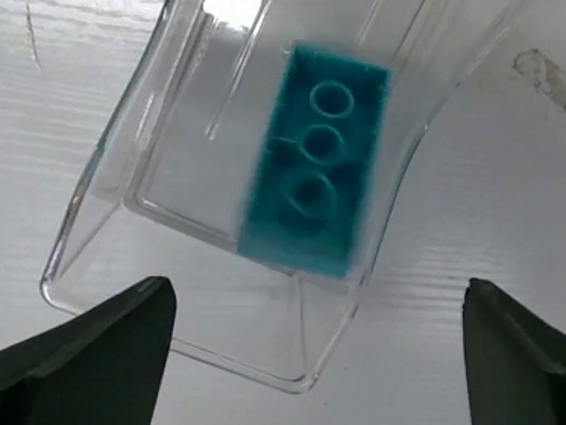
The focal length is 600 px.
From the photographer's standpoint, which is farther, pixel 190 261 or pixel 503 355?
pixel 190 261

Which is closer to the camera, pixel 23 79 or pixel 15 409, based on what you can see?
pixel 15 409

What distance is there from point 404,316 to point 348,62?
110 millimetres

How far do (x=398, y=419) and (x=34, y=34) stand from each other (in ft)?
0.68

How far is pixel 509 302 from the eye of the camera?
11.8cm

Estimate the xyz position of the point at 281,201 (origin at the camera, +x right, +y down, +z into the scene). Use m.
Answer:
(0.000, -0.003, 0.158)

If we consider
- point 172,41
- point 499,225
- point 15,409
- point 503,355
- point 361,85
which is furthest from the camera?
point 499,225

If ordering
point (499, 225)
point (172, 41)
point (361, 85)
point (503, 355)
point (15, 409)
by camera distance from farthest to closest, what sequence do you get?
point (499, 225)
point (172, 41)
point (361, 85)
point (503, 355)
point (15, 409)

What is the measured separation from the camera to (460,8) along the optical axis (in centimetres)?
19.5

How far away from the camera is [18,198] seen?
0.727 ft

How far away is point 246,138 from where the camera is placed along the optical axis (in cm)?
21.2

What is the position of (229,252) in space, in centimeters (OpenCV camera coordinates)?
(-2.0, 1.5, 22.8)

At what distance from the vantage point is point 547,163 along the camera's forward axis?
0.21 meters

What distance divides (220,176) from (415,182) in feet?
0.23

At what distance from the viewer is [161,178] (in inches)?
8.57

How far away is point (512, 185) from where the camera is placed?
0.22m

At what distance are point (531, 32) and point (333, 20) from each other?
0.222 feet

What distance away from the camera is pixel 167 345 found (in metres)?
0.15

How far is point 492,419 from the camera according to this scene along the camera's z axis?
11.0 cm

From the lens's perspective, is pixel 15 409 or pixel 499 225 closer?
pixel 15 409

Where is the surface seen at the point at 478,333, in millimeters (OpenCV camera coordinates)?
(41, 25, 121)

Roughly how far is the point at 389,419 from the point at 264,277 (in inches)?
3.47
